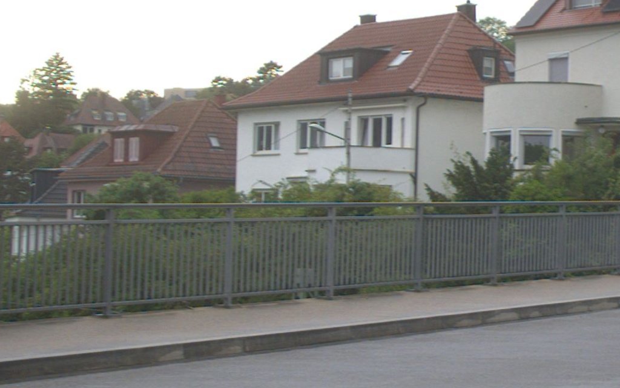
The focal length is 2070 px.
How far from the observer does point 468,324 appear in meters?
23.8

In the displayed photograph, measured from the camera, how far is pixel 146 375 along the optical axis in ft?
57.4

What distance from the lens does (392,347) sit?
20.5 metres

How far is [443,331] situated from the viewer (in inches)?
884

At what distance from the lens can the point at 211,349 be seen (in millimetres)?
19568

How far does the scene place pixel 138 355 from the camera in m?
18.6

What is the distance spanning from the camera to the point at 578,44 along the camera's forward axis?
77596 millimetres

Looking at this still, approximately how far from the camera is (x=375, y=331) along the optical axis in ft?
72.0

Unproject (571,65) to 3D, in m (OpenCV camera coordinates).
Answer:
(9.89, -4.85, 78.20)

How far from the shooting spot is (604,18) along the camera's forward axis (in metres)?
76.1
